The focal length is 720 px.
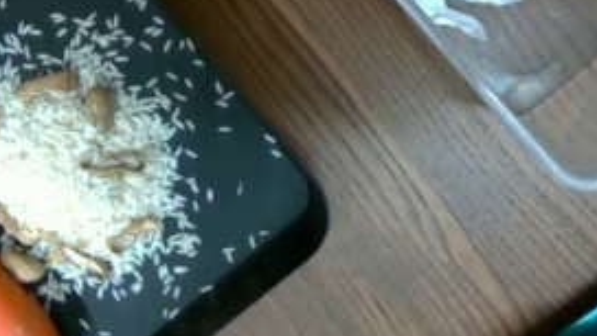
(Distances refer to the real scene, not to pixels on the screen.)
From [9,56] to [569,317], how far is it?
30.0 centimetres

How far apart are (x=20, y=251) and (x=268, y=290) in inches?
4.79

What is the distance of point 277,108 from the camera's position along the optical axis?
0.343 meters

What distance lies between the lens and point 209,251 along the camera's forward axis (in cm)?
35.5

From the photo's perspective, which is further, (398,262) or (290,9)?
(398,262)

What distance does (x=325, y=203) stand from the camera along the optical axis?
325mm

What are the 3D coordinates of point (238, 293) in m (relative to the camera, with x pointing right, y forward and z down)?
(-0.029, 0.353, 0.060)

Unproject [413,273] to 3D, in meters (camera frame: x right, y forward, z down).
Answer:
(0.057, 0.357, 0.051)

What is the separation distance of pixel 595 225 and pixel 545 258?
29 mm

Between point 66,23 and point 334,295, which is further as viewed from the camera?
point 334,295

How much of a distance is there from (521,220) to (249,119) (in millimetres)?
141

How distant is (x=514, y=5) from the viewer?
0.324m

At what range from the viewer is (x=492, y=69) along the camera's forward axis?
0.331 m

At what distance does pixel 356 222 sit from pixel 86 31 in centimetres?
15.8

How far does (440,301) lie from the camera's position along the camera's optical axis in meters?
0.359

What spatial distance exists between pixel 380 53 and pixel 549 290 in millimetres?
145

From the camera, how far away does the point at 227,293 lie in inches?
14.02

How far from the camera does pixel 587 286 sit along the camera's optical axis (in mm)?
354

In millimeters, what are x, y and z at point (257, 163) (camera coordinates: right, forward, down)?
(-19, 346, -3)

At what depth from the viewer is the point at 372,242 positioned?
1.162ft
